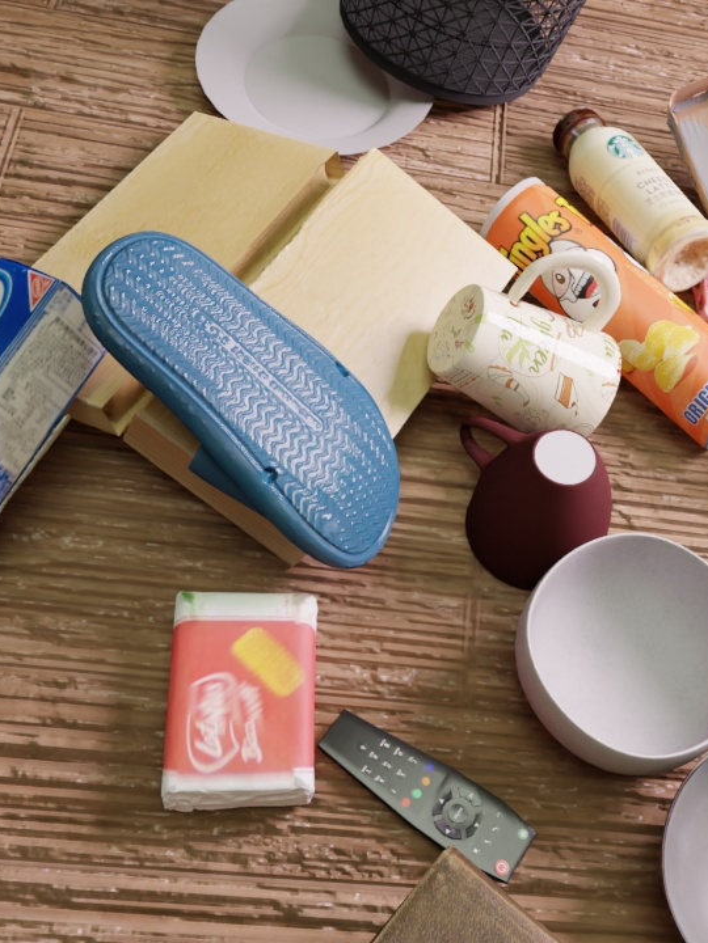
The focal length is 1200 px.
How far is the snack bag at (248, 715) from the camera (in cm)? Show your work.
Edge pixels: (239, 593), (239, 807)
Physical span: about 11.4 cm
Span in the image = 807 - 593 = 214 px
Distance = focal length * physical span / span in the image = 1200 * 11.4 / 214 = 63.9 cm
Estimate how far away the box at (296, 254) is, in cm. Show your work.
Edge pixels: (384, 153), (155, 467)
Physical span: about 24.2 cm
Span in the image = sqrt((384 - 155)^2 + (467 - 153)^2) = 389 px
Distance = focal length * physical span / span in the image = 1200 * 24.2 / 389 = 74.7 cm
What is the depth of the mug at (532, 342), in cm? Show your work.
Edge pixels: (425, 354), (621, 354)
Physical span: about 11.8 cm
Span in the image = 621 - 425 = 196 px
Distance = focal length * physical span / span in the image = 1200 * 11.8 / 196 = 72.2 cm
